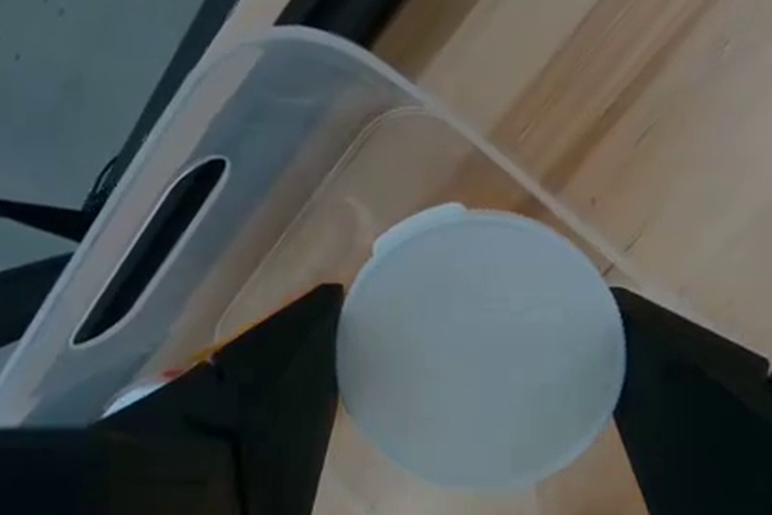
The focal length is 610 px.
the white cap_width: 0.044 m
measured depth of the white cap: 0.095 m
